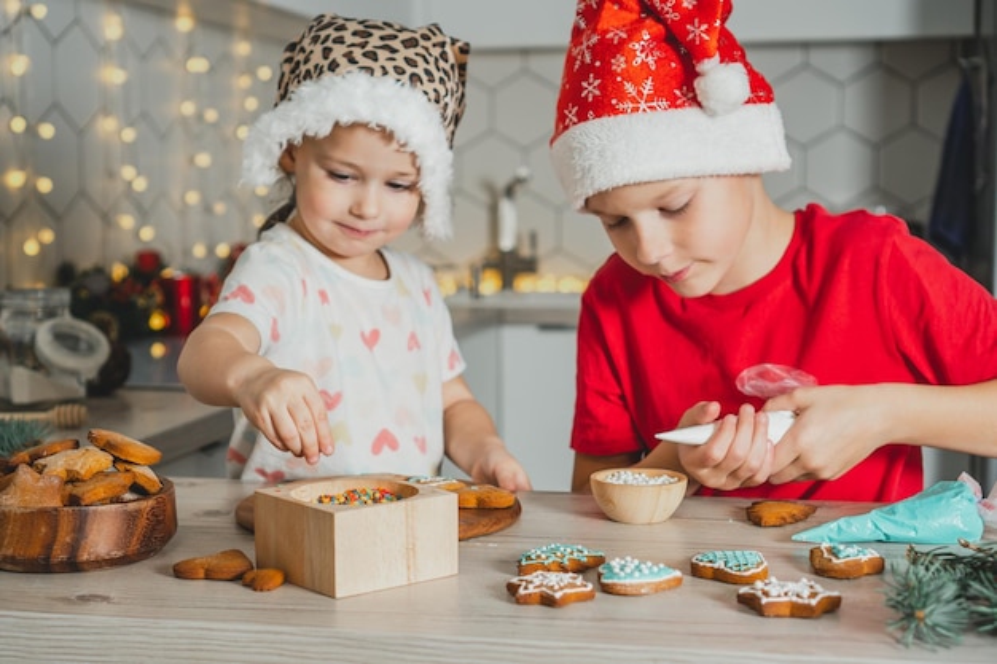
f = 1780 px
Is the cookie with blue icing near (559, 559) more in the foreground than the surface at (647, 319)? yes
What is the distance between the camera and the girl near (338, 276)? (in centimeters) 215.6 centimeters, roughly.
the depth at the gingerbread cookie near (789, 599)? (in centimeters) 134.9 centimeters from the camera.
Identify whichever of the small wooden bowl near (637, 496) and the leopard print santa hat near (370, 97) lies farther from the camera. Looks like the leopard print santa hat.
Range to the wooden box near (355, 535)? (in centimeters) I'd estimate 141.7 centimeters.
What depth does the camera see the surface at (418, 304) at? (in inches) Looks like 88.7 inches.
